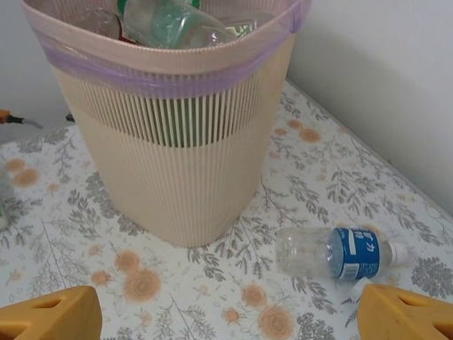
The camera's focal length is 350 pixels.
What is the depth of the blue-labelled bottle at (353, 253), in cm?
44.4
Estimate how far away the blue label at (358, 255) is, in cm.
42.1
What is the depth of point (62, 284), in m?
0.442
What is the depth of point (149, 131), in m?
0.322
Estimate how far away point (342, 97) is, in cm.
72.7
